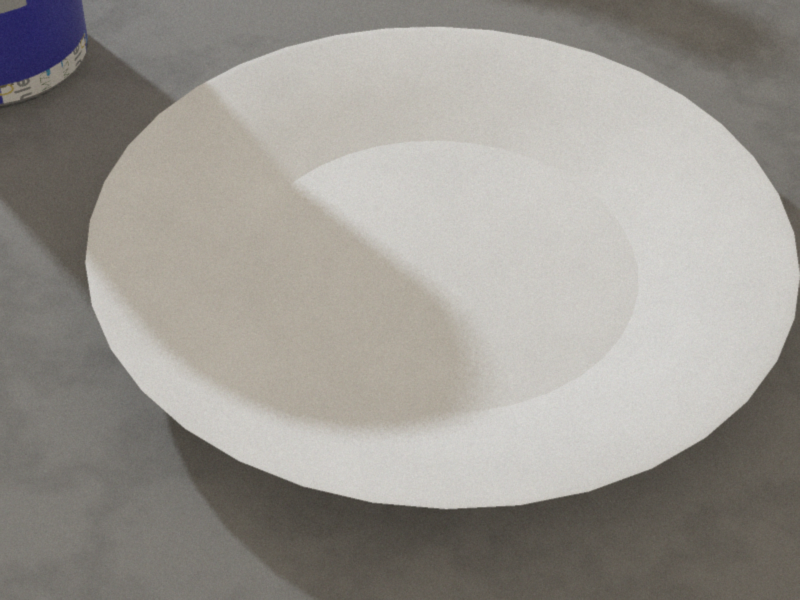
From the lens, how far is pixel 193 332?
0.459 meters

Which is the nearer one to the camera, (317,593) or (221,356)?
(317,593)

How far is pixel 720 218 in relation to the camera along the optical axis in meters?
0.497

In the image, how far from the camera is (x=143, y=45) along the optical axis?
0.588m

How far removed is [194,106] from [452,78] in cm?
9.7

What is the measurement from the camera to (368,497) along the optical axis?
403 millimetres

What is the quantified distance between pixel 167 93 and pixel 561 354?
196mm

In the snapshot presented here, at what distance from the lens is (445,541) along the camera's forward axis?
0.418m

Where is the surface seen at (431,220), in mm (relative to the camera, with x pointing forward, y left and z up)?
(509, -11, 27)

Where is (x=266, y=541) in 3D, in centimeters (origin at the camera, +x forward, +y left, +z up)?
(41.7, 3.7, -6.8)

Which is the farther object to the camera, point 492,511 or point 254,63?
point 254,63

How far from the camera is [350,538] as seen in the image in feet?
1.373

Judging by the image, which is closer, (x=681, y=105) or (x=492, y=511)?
(x=492, y=511)

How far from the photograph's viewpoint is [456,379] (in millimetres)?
457

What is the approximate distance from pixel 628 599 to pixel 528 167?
0.181 m

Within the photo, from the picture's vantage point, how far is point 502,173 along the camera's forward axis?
528mm

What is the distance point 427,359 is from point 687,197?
0.114 metres
